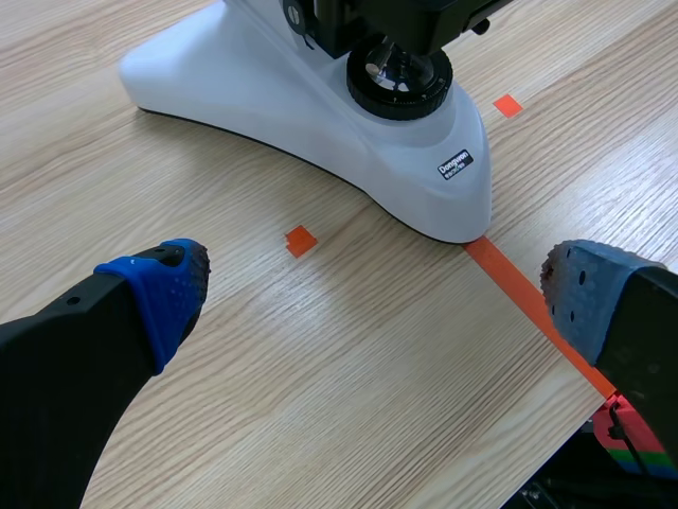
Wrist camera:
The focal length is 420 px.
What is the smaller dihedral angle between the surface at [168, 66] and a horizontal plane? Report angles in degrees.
24

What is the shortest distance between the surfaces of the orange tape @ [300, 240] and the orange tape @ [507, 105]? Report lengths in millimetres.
194

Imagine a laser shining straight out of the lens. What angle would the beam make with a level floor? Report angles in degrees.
66

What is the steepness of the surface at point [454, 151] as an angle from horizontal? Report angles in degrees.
21

